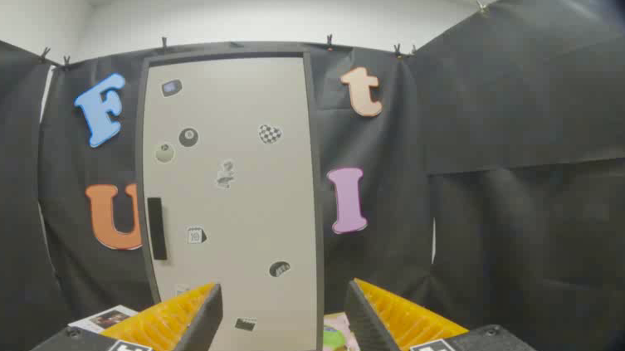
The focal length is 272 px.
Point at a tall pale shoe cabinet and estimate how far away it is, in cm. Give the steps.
Position in the image: (231, 203)
Edges: (144, 216), (316, 202)
Apparent size = sqrt((316 - 144)^2 + (216 - 202)^2) = 173 px
Actual size: about 35.7 cm
Distance from the camera = focal length * actual size / apparent size = 272 * 35.7 / 173 = 56.1 cm
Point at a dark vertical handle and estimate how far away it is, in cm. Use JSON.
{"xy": [157, 227], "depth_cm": 52.2}
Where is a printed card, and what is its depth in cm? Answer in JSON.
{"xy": [104, 318], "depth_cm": 69.6}
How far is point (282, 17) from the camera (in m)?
1.535
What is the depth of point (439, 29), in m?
1.623
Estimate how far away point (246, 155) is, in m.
0.537
